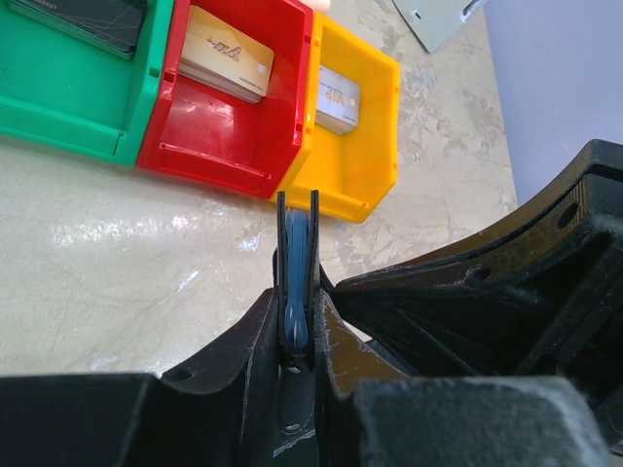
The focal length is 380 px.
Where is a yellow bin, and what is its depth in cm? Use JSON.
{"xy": [351, 167], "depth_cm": 44.7}
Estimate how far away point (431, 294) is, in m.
0.138
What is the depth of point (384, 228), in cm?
49.3
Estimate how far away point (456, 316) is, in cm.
13.7
